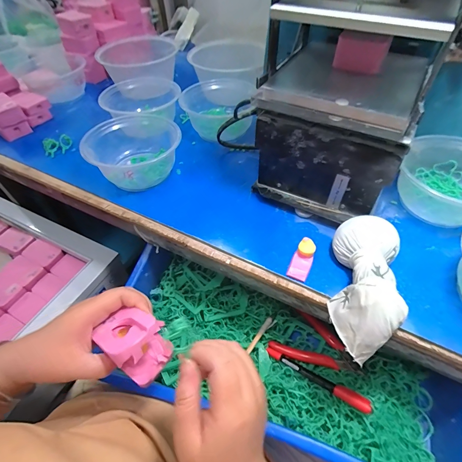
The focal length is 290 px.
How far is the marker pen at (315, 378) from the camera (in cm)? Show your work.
Edges: (267, 347), (372, 410)
Actual span across the line of sight ~ 15.4 cm
Apparent span = sqrt((372 - 267)**2 + (410 - 347)**2) = 122 px
Depth = focal length * actual span / apparent span = 290 * 15.4 / 122 = 36.6 cm
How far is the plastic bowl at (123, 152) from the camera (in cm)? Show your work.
Edges: (79, 143), (179, 143)
Actual span across the line of sight ~ 15.1 cm
Apparent span = 179 - 79 = 100 px
Depth = focal length * actual span / apparent span = 290 * 15.1 / 100 = 43.8 cm
